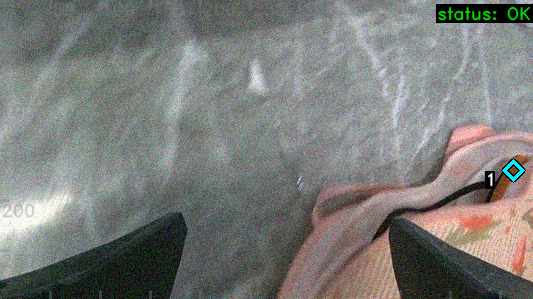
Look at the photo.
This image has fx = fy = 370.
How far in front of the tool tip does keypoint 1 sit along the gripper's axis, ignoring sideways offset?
8.3 centimeters
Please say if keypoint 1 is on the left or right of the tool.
right
